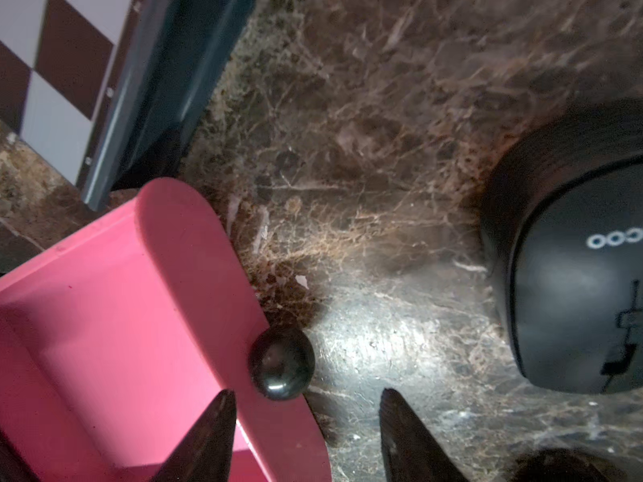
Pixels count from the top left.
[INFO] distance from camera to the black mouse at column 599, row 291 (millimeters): 85
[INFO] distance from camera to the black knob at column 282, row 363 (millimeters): 114
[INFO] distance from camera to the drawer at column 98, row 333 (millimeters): 163
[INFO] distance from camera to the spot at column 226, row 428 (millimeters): 82
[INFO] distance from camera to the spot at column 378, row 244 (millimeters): 124
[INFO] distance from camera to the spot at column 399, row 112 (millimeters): 108
